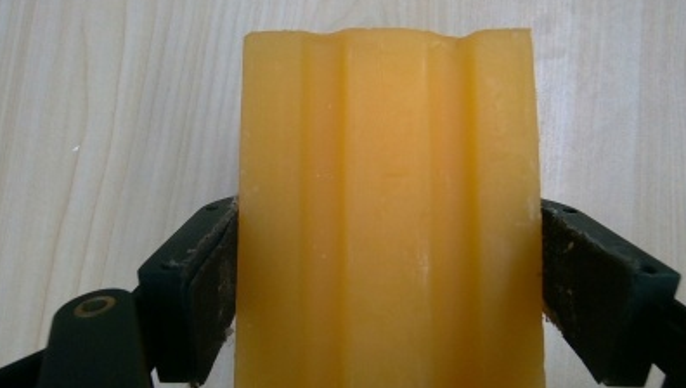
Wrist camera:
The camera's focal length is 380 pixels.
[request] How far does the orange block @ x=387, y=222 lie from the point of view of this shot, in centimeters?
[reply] 7.6 cm
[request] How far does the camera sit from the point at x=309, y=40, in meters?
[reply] 0.082 m
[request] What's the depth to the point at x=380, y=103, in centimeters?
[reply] 7.8 cm
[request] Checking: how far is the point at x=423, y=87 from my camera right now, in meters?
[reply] 0.079 m
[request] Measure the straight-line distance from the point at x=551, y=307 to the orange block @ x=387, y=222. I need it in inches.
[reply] 1.7 in
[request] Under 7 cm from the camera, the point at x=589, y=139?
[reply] No
